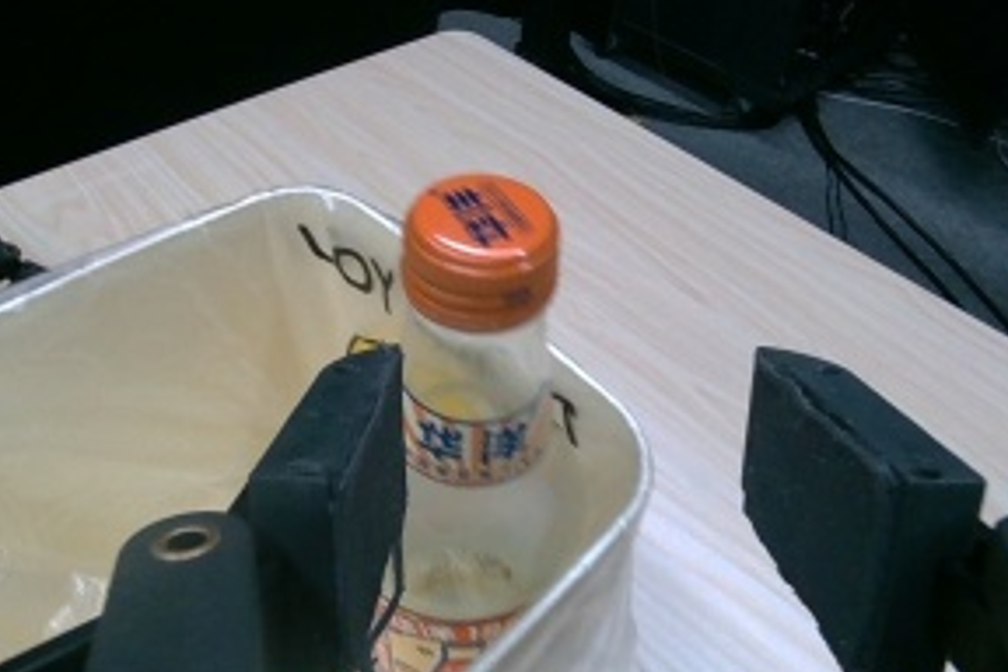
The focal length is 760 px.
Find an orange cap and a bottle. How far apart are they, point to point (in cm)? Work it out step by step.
Orange cap: pixel (481, 222), depth ≈ 13.3 cm
Bottle: pixel (488, 519), depth ≈ 16.8 cm
Offset across the image ≈ 6.0 cm
Depth offset = 16.8 - 13.3 = 3.5 cm
Total distance = √(offset across the image² + depth offset²) = √(6.0² + 3.5²) = 6.9 cm
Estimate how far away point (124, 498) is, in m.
0.26
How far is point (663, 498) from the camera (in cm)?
34.4
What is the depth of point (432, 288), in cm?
13.2
